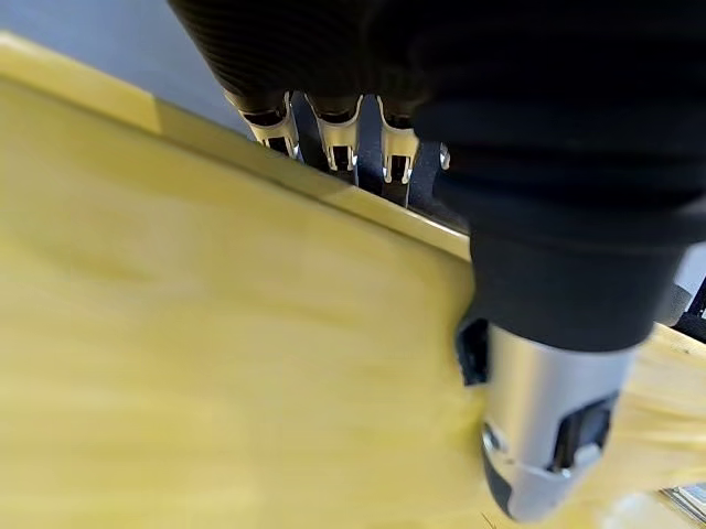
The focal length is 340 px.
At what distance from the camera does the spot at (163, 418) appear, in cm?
Around 7.9 centimeters

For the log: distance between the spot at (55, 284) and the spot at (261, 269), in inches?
Around 1.5 inches

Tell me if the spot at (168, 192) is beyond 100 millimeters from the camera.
No

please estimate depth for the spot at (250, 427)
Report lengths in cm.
Around 8.7 centimeters

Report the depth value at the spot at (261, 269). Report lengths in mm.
Around 77 millimeters

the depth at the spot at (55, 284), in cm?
Around 6.5 centimeters

